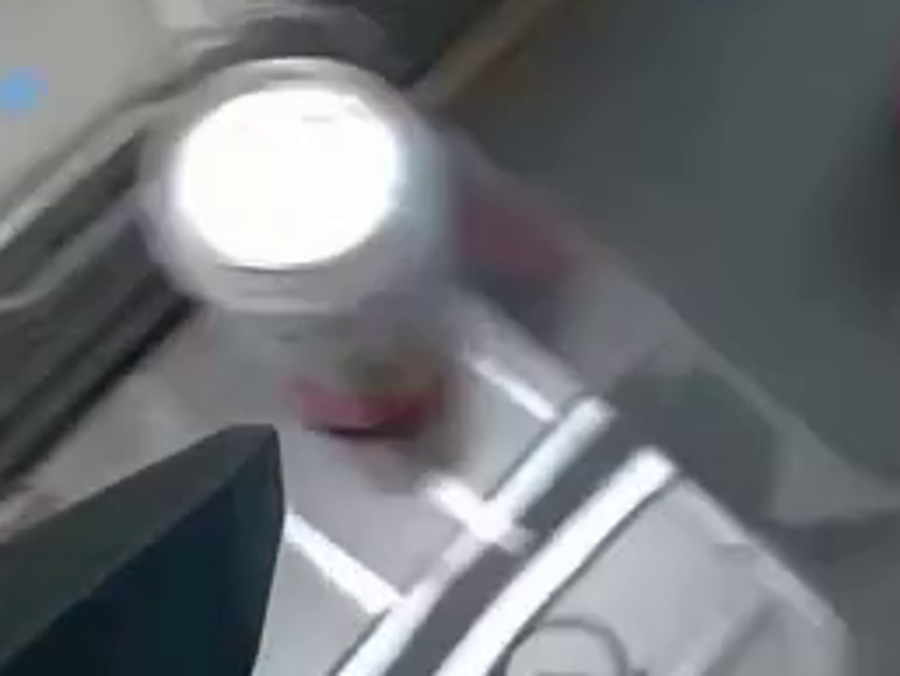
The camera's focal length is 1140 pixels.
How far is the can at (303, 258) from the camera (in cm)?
27.5
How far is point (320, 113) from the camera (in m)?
0.266
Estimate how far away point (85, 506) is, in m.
0.088
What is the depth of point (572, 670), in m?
0.333
